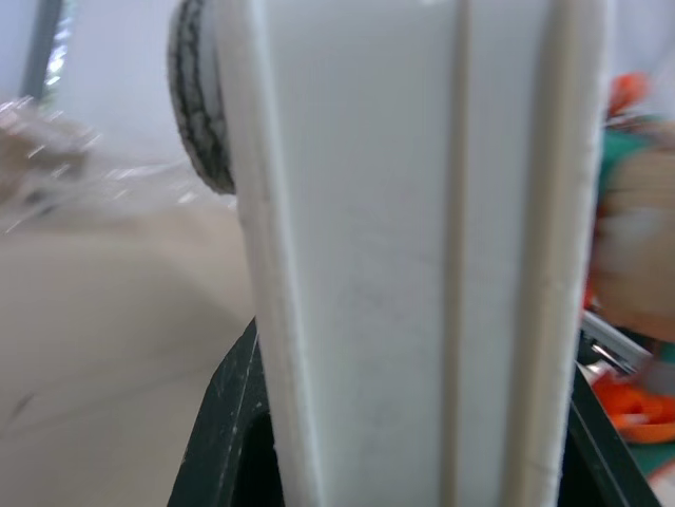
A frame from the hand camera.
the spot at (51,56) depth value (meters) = 0.625
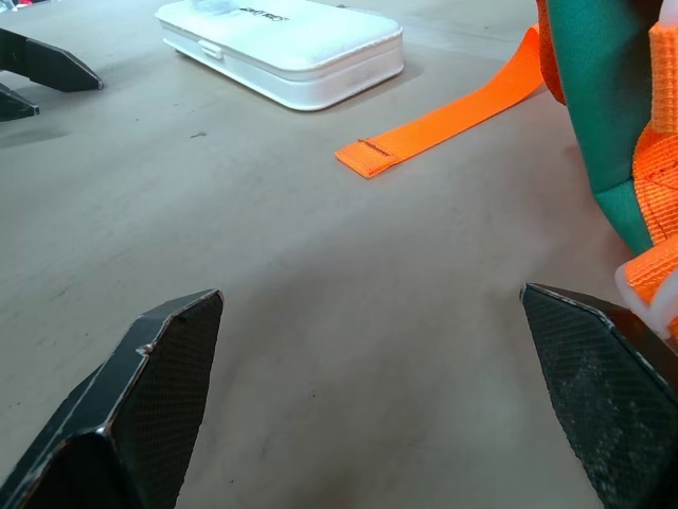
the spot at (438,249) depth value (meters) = 0.134
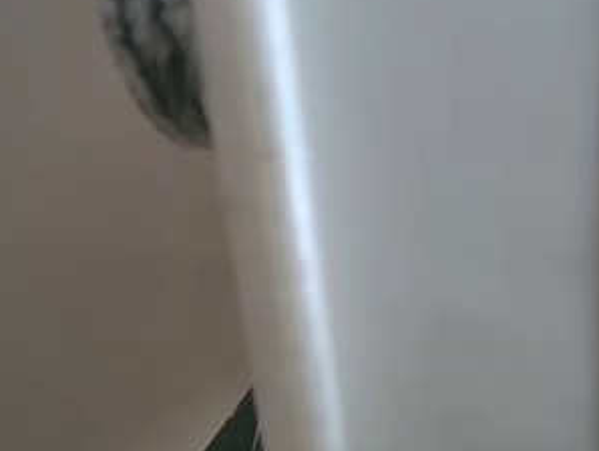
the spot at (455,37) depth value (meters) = 0.052
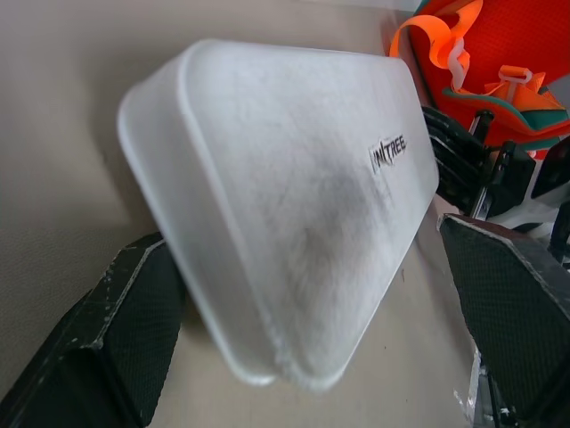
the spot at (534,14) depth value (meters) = 0.275
